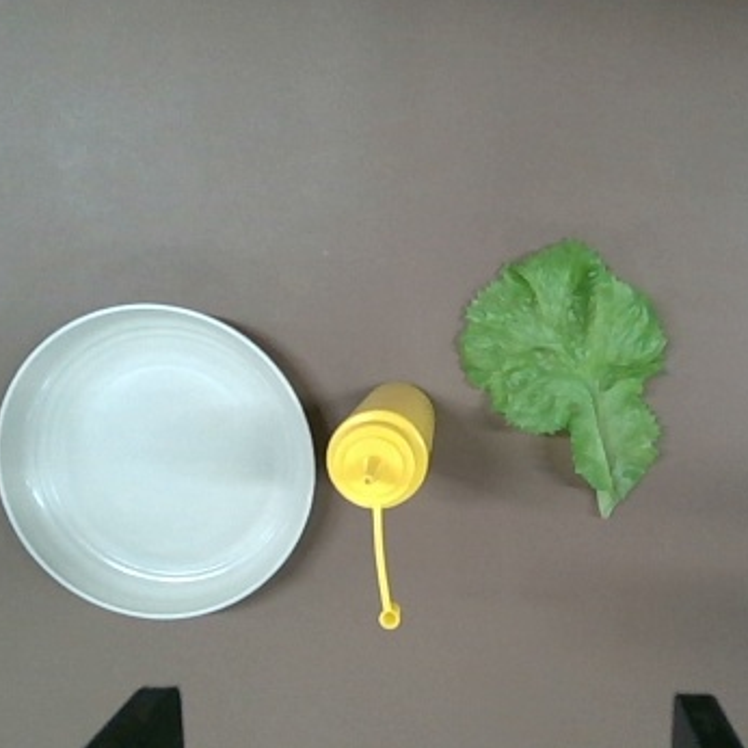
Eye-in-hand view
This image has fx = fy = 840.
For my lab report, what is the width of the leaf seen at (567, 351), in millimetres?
To fit around the leaf seen at (567, 351), the fingers should spread 144 mm.
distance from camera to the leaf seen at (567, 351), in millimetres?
From the viewpoint of this photo, the leaf seen at (567, 351) is 512 mm away.
